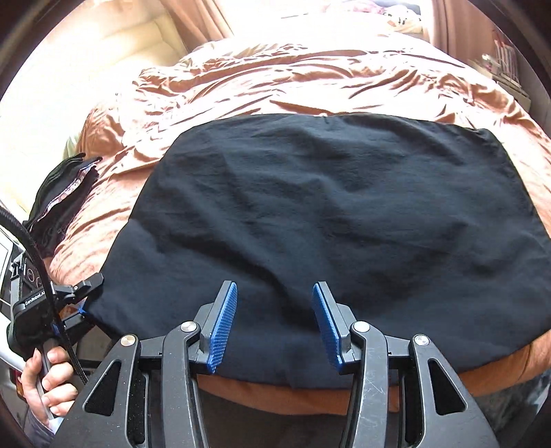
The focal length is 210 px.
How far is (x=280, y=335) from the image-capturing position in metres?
0.15

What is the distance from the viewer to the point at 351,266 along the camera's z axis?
165 mm

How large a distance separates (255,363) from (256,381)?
14 mm

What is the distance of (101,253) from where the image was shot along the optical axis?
289 millimetres

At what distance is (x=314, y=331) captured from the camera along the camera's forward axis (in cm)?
14.6

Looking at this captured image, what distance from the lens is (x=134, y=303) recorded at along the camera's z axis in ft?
0.61

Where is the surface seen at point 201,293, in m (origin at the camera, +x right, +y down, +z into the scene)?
(-0.062, 0.051, 0.176)

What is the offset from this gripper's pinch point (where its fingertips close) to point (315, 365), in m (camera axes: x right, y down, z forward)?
(0.028, 0.055, 0.002)

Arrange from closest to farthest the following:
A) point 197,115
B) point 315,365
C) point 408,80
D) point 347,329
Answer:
point 347,329 < point 315,365 < point 408,80 < point 197,115

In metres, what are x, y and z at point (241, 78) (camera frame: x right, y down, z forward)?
(-0.095, -0.441, 0.507)

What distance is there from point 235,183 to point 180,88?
0.72 meters

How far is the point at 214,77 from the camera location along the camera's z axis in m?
0.59

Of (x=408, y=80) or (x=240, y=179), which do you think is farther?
(x=408, y=80)

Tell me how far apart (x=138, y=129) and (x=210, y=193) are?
559 mm

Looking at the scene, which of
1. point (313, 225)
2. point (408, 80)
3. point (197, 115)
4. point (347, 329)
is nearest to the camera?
point (347, 329)

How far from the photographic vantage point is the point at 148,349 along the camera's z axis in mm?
63

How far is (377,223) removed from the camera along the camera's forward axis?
0.17 metres

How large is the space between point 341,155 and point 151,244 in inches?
9.15

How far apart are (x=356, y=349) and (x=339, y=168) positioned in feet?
0.60

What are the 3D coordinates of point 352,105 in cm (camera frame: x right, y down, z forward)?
(13.5, -22.0, 31.6)

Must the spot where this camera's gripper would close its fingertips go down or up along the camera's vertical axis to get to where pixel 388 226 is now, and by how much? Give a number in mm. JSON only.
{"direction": "up", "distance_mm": 42}

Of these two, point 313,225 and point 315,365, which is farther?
point 313,225

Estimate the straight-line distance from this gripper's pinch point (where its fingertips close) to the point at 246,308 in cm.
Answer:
4.8

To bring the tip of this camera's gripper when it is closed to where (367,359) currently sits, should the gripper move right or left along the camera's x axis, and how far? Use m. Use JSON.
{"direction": "right", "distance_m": 0.029}

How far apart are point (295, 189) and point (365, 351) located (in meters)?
0.17

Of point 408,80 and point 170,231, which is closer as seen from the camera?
point 170,231

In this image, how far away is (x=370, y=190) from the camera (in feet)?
0.64
